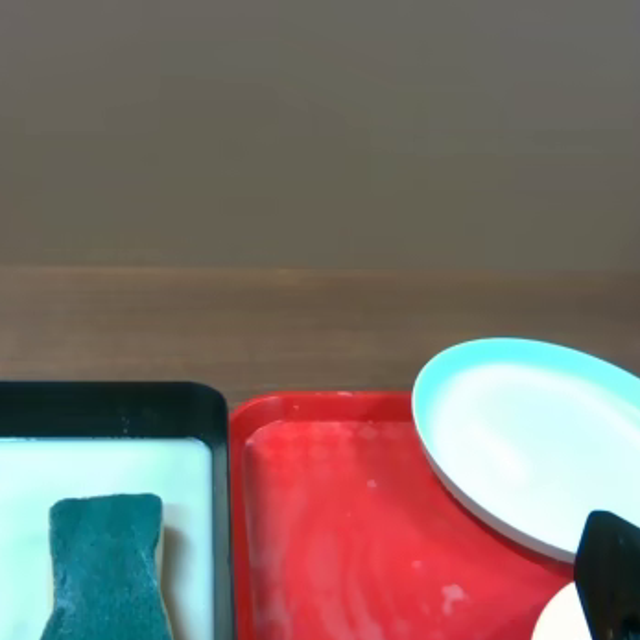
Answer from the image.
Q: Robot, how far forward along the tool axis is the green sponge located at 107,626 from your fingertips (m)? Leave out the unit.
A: 0.09
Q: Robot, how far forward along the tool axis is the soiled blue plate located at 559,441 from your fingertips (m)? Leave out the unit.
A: 0.25
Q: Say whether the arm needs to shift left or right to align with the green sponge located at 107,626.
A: left
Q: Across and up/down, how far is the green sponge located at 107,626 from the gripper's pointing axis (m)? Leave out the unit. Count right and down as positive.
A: [-0.07, 0.13]
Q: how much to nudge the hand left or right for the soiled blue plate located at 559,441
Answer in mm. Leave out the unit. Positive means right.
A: 183
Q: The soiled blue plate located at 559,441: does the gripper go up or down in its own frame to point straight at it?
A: down
